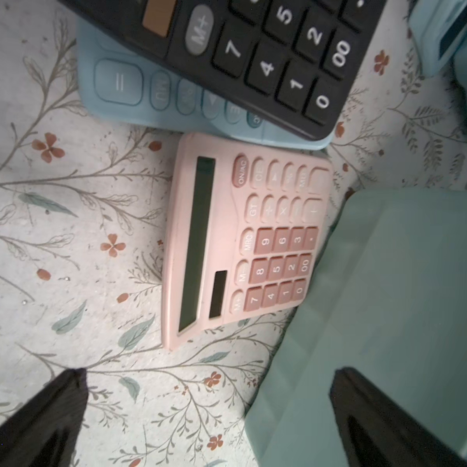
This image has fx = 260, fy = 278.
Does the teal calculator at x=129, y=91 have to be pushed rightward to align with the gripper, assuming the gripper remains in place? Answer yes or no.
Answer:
Yes
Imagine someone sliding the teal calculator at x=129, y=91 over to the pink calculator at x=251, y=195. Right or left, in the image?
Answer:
right
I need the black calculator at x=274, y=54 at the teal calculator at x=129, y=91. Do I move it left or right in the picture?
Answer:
left
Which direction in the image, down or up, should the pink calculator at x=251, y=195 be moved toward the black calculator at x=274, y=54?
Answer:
up
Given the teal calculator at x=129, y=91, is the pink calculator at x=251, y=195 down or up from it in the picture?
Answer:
down
